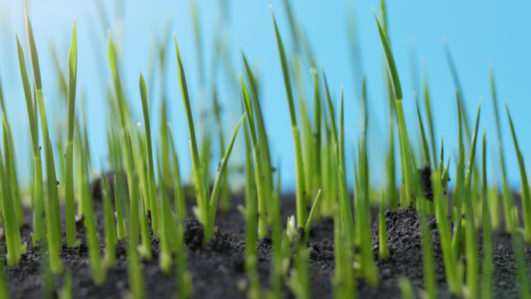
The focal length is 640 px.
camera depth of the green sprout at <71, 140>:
0.16 m
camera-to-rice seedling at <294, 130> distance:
0.19 m
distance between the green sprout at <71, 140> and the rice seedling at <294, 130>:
0.06 m
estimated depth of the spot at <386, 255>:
0.16 m
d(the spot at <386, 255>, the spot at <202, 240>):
0.05 m
